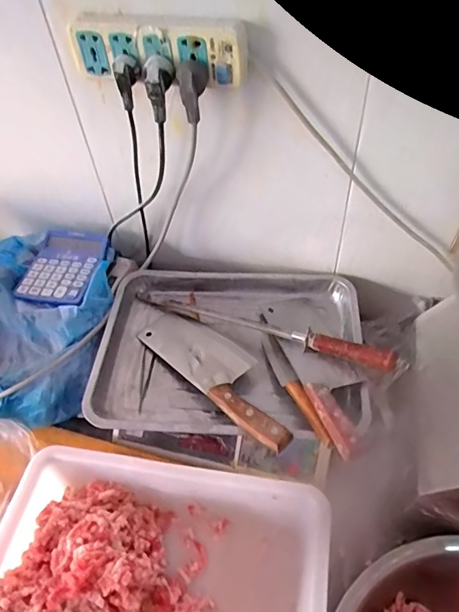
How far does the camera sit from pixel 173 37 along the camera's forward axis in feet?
1.722

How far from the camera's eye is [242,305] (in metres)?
0.789

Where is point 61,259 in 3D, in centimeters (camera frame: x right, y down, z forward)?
(-29.0, -8.0, 79.5)

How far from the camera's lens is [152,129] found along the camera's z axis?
0.633 meters

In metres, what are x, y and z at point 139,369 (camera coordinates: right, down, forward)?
(-0.139, 0.099, 0.713)

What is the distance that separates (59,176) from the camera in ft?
3.982

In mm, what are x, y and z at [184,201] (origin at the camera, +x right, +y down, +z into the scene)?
(-74, -172, 761)

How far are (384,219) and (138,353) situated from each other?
429 mm

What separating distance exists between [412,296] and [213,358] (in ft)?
1.158

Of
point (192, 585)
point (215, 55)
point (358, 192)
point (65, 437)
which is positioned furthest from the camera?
point (65, 437)

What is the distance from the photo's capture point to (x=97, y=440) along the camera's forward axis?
0.736 meters

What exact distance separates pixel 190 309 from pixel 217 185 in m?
0.206

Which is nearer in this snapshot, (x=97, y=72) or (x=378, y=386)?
(x=97, y=72)

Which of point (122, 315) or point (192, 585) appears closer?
point (192, 585)

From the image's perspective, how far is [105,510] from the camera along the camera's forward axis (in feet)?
1.907

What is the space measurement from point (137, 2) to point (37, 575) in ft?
2.193

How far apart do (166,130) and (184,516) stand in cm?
52.1

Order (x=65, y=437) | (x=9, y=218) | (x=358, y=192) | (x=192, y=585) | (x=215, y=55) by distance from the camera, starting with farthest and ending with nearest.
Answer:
(x=9, y=218) > (x=65, y=437) > (x=358, y=192) > (x=192, y=585) > (x=215, y=55)

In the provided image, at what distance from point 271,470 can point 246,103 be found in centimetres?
50.9

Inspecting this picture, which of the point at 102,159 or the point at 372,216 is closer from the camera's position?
the point at 372,216

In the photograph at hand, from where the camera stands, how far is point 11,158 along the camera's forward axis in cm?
110.1

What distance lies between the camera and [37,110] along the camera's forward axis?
43.70 inches

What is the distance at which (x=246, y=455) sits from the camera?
68.4 centimetres
